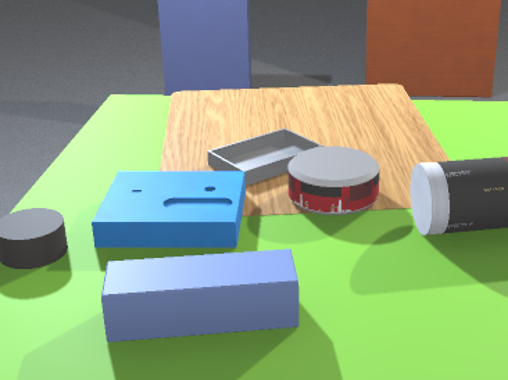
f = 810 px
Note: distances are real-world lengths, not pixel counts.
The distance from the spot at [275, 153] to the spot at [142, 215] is 21.1 cm.
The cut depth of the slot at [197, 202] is 0.4 cm.
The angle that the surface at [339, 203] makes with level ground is 90 deg.
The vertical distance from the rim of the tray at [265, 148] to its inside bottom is 1.3 cm.
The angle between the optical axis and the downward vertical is 64 deg.
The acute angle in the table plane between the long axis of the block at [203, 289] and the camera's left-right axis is 4 deg.
